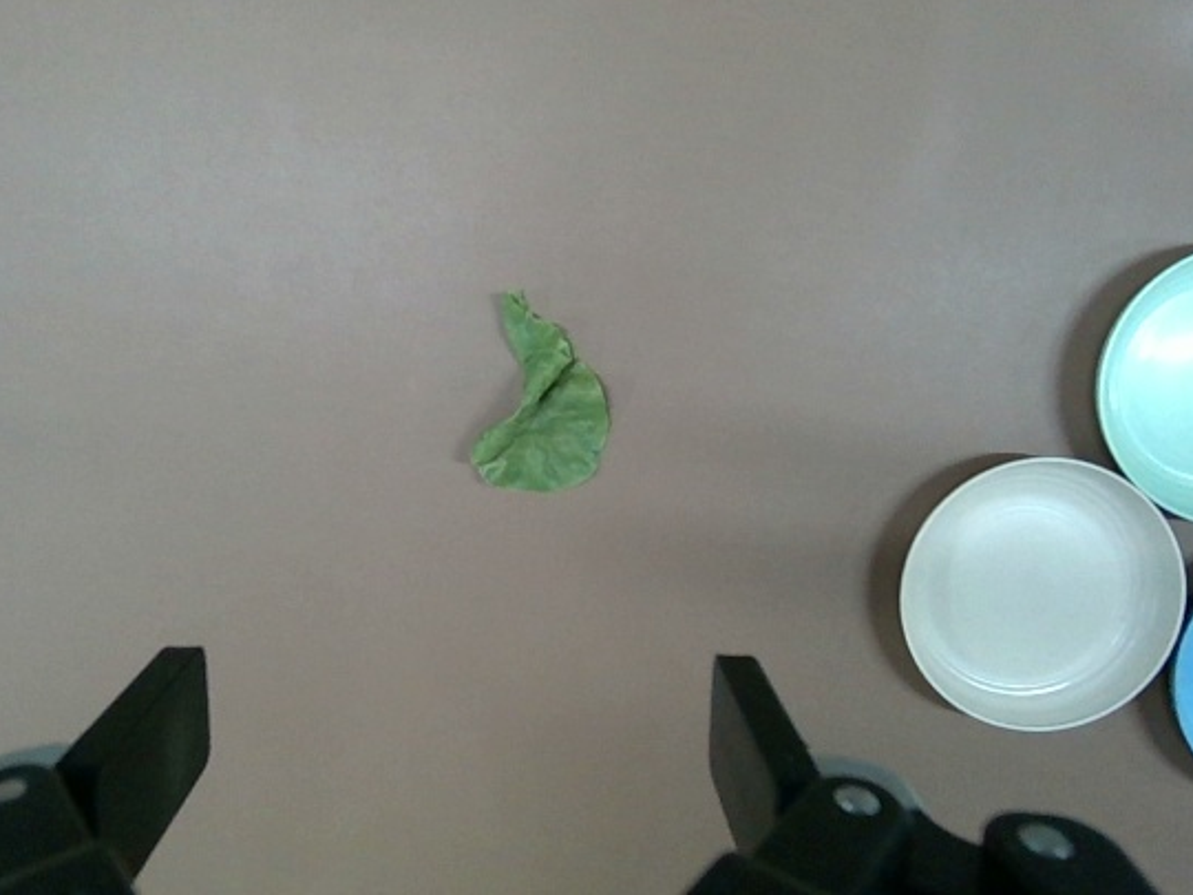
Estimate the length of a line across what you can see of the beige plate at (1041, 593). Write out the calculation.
Actual span ≈ 19.9 cm
Edges: (1042, 458), (1042, 730)
Span in pixels = 730 - 458 = 272 px
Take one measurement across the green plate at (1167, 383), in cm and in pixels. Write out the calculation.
Actual span ≈ 15.6 cm
Edges: (1154, 277), (1154, 500)
Span in pixels = 500 - 277 = 223 px
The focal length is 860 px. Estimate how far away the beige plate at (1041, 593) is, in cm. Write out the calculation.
Depth = focal length × actual span / span in pixels = 860 × 19.9 / 272 = 62.9 cm
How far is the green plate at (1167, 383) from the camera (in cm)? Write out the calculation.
Depth = focal length × actual span / span in pixels = 860 × 15.6 / 223 = 60.2 cm
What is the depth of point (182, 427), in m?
0.63
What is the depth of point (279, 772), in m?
0.65
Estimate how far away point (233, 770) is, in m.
0.65
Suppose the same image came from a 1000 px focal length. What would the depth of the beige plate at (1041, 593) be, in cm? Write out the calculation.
Depth = focal length × actual span / span in pixels = 1000 × 19.9 / 272 = 73.2 cm
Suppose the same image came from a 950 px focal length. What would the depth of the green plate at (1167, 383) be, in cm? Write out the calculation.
Depth = focal length × actual span / span in pixels = 950 × 15.6 / 223 = 66.5 cm
